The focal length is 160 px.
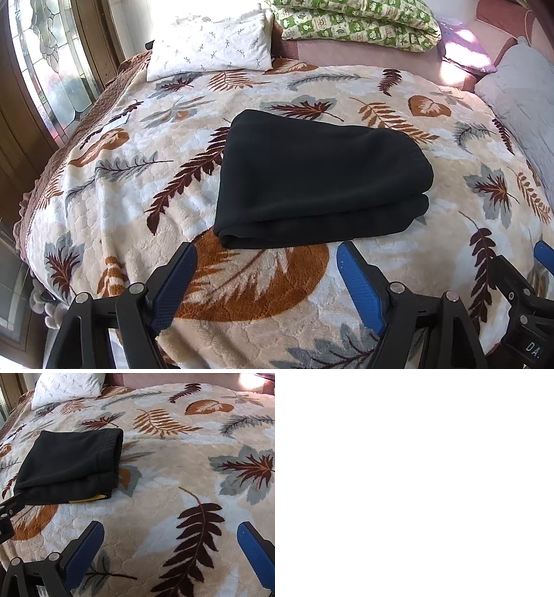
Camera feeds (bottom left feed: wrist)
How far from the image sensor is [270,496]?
0.176 m

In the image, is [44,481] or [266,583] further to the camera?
[44,481]

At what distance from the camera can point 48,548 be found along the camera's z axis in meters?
0.193

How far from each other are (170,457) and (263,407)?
419mm

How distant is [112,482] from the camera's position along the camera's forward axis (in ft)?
0.684

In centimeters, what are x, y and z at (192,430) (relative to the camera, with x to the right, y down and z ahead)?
(11.8, -12.0, 32.2)

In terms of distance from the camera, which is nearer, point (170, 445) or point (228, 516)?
point (228, 516)

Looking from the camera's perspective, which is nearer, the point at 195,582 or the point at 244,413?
the point at 195,582

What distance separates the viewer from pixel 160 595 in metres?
0.141

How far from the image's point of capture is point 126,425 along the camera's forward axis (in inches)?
14.85

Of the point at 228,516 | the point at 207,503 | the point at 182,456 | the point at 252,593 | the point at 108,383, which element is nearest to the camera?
the point at 252,593

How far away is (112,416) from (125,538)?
0.353m

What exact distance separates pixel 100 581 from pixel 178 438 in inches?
11.09

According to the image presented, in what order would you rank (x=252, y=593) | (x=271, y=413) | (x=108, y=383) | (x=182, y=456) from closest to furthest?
(x=252, y=593) → (x=182, y=456) → (x=271, y=413) → (x=108, y=383)

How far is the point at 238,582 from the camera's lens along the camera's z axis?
0.416 ft

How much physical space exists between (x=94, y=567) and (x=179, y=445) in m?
0.250

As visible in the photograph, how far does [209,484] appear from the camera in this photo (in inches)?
8.60

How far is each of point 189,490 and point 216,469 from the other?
0.215 feet

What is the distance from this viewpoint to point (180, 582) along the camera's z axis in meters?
0.145

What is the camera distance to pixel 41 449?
25.8 centimetres

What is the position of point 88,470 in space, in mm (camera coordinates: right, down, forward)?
(-64, -19, 203)

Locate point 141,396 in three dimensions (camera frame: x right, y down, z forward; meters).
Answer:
(0.001, -0.312, 0.508)

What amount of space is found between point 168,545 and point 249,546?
10.4cm
